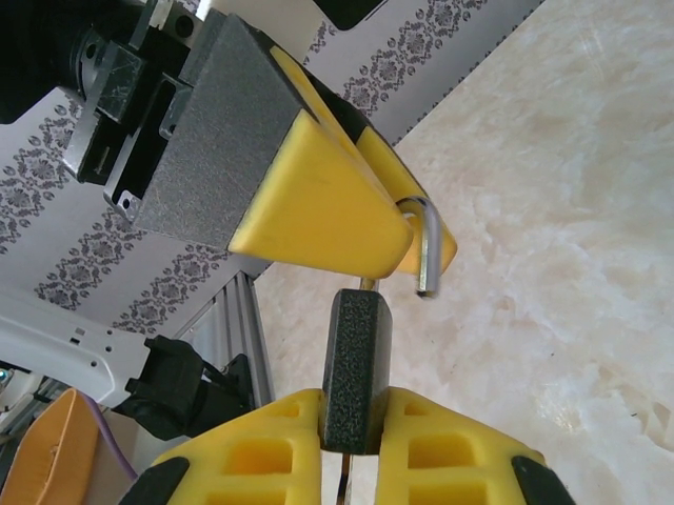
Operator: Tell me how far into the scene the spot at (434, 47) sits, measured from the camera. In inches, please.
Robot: Its depth is about 26.4 inches.
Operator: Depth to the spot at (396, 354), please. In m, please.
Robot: Depth: 0.405 meters.
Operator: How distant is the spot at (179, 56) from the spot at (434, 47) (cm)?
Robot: Just about 64.9 centimeters.
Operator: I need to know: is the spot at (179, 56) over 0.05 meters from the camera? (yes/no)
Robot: Yes
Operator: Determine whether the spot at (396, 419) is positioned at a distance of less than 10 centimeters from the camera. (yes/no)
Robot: Yes
